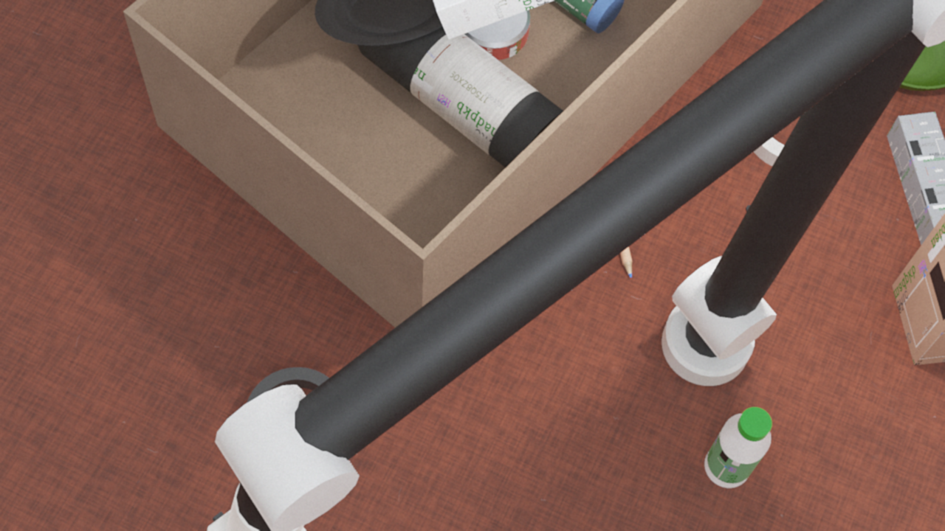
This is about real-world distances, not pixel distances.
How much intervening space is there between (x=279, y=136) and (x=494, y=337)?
46.6cm

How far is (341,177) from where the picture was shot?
161.4 centimetres

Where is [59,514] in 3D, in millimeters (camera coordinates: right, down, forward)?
(-408, 246, 1443)

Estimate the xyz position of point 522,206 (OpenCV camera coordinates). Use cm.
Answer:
(5.1, -6.0, 148.2)

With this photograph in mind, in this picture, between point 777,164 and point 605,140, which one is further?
point 605,140

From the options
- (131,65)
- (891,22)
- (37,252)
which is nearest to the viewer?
(891,22)

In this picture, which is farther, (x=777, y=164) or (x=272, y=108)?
(x=272, y=108)

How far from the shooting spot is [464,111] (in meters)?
1.578

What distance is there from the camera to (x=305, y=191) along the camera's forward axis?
4.705 ft

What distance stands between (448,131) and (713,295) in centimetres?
39.5

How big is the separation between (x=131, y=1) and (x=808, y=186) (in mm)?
876

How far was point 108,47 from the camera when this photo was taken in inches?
66.04

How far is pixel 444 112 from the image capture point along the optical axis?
1.599 meters

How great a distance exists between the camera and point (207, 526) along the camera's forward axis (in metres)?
1.444

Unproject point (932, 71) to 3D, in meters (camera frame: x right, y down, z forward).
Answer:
(0.536, -0.226, 1.704)

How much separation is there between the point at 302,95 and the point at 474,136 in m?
0.214

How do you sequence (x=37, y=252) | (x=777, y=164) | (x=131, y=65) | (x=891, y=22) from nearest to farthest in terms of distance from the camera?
1. (x=891, y=22)
2. (x=777, y=164)
3. (x=37, y=252)
4. (x=131, y=65)

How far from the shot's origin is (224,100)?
4.637 ft

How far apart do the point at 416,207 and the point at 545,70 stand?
23.4 cm

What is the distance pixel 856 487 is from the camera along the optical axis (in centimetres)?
148.8

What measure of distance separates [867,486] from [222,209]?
742mm

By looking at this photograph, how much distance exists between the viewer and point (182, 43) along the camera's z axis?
1.548 m
